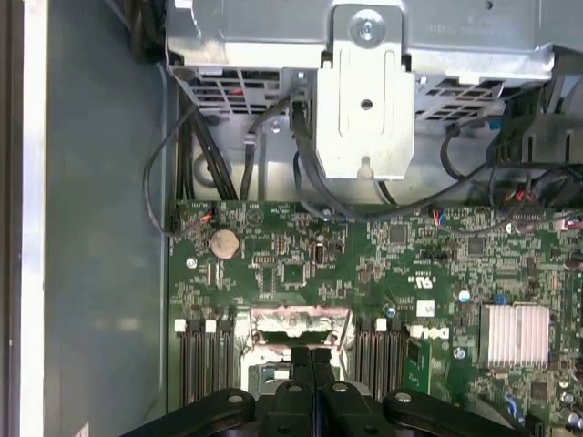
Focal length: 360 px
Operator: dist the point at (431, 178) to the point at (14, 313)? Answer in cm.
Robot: 26.0 centimeters
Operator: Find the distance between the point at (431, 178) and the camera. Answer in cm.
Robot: 27.3 centimeters
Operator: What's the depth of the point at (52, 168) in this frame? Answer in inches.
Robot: 4.6 inches
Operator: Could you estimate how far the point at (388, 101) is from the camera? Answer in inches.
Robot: 6.9 inches
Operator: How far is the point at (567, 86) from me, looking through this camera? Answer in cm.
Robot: 18.1 centimeters
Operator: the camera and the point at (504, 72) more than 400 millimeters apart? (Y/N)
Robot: N
